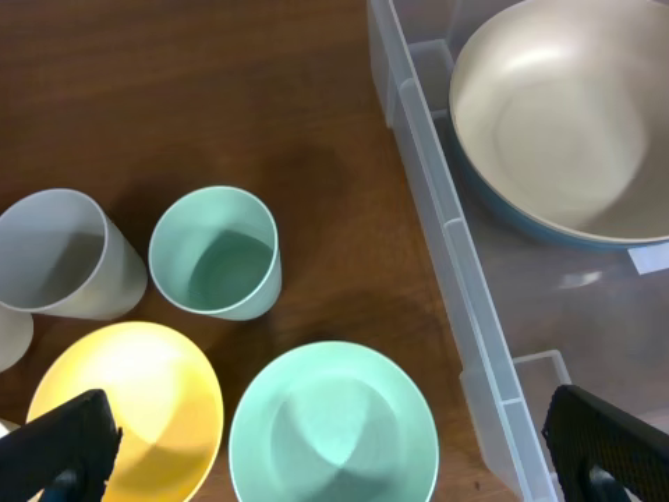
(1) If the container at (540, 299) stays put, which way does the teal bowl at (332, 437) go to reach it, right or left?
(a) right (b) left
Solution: (a) right
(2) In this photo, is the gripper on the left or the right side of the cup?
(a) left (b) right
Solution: (b) right
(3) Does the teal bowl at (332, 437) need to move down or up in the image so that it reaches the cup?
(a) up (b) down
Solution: (a) up
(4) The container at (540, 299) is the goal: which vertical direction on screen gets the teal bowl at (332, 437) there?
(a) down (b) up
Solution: (b) up
